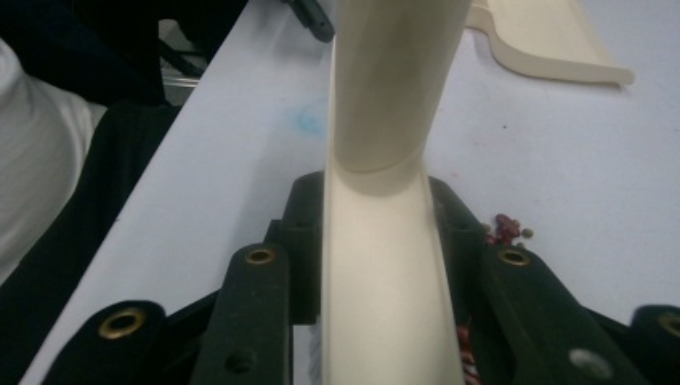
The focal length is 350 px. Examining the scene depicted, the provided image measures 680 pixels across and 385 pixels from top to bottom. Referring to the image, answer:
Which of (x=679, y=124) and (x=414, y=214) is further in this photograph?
(x=679, y=124)

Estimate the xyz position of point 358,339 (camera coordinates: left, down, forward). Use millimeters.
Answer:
(-4, 29, 70)

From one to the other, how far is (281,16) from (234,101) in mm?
126

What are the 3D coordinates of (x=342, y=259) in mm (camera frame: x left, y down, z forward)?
(-1, 16, 81)

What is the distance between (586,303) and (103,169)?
314 millimetres

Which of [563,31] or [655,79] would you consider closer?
[655,79]

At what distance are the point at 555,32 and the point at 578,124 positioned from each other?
0.13 metres

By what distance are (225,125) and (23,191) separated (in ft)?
0.41

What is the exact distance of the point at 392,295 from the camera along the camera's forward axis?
0.07 meters

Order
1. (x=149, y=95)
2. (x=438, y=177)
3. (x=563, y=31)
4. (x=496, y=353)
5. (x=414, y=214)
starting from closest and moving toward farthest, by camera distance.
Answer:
(x=496, y=353) < (x=414, y=214) < (x=438, y=177) < (x=563, y=31) < (x=149, y=95)

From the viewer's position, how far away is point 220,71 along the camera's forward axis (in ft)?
0.86

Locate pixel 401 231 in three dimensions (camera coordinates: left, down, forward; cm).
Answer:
(-1.5, 1.0, 8.6)

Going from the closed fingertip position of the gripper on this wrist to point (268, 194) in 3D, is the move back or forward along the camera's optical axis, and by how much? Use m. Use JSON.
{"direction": "forward", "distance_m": 0.080}

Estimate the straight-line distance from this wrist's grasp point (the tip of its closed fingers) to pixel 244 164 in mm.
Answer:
116

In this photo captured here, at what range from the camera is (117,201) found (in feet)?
0.82

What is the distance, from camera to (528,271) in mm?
67

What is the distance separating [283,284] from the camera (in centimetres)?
6.4

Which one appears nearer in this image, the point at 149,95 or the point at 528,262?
the point at 528,262

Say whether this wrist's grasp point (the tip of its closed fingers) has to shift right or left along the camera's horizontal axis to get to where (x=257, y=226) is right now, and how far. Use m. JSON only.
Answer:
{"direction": "left", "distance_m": 0.051}

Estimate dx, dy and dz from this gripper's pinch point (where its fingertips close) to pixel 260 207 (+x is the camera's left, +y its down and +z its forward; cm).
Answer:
(5.1, 0.2, 7.5)

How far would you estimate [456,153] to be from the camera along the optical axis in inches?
8.60

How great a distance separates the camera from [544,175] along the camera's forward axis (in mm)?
210

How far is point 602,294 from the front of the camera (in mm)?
164

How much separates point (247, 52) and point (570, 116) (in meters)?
0.25

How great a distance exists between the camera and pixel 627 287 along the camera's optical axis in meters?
0.17

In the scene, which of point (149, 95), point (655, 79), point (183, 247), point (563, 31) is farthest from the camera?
point (149, 95)

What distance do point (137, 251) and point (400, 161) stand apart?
14.3 centimetres
